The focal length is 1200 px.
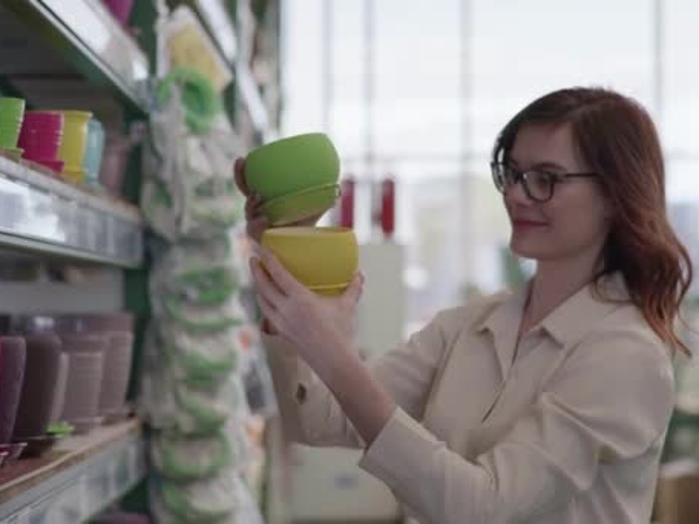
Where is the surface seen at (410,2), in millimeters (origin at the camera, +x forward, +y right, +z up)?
(9861, 499, 2141)

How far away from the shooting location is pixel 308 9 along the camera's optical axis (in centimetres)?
973

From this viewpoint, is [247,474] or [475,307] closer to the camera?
[475,307]

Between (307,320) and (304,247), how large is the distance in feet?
0.30

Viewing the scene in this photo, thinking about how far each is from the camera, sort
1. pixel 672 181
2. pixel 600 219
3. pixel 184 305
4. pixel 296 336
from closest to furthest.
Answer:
pixel 296 336 → pixel 600 219 → pixel 184 305 → pixel 672 181

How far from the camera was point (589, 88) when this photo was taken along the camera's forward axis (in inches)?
66.8

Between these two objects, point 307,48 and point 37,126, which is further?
point 307,48

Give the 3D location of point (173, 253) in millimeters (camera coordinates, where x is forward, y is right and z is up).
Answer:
(2470, -362, 17)

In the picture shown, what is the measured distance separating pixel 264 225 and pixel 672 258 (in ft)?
1.85

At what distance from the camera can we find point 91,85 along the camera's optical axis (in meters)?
2.50

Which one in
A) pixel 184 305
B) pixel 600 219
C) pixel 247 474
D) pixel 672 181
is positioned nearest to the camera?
pixel 600 219

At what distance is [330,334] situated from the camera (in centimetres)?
134

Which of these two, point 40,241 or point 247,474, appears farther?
point 247,474

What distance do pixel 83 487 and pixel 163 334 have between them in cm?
69

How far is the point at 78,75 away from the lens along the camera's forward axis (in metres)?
2.43

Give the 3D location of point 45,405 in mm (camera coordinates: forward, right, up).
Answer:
(1560, -397, -187)

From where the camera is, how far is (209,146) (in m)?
2.47

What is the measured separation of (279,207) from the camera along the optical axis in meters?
1.55

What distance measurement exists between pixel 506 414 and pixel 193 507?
3.39ft

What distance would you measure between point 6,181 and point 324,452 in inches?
235

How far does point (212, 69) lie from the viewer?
2.97 metres

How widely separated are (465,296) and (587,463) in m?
6.78

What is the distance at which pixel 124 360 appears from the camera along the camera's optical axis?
2.18 meters
